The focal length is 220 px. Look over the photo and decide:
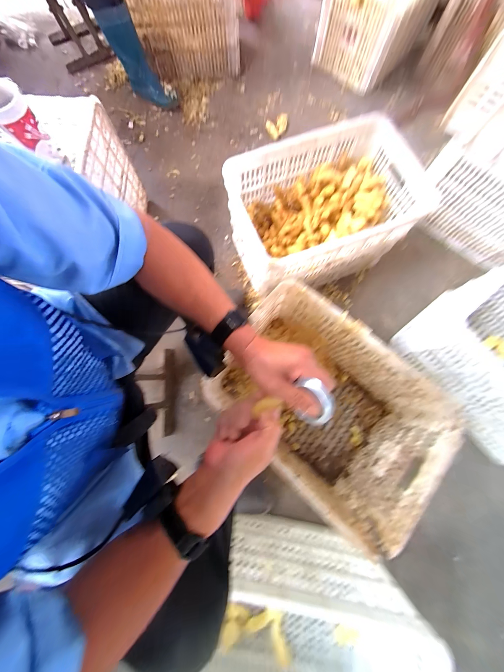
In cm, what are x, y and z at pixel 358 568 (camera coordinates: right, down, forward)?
(25.4, 55.4, 53.1)

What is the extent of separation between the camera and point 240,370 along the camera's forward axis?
0.792 m

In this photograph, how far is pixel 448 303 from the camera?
780 millimetres

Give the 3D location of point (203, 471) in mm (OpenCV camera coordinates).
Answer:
(-59, 164, 270)

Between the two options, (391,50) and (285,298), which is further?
(391,50)

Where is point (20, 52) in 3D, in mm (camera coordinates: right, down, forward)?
(-1160, -1421, 1117)

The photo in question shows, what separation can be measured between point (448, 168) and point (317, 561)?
118.6 cm

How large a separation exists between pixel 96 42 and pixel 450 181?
1761 millimetres

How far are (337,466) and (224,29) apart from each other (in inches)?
69.18

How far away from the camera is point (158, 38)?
0.942 metres

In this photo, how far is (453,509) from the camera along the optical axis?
2.075 feet

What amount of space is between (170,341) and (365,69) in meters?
1.467

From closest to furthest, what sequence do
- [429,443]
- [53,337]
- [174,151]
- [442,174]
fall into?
[53,337] < [429,443] < [442,174] < [174,151]

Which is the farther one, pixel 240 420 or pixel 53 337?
pixel 240 420

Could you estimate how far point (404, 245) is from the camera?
2.835 feet

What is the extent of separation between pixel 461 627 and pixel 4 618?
112.8 cm

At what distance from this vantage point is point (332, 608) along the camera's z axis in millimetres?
402

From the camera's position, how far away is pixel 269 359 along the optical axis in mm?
283

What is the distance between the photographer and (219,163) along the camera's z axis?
966 mm

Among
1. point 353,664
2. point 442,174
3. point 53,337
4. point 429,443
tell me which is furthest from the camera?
point 442,174

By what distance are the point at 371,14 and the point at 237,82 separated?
57.2cm

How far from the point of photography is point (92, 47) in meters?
1.147
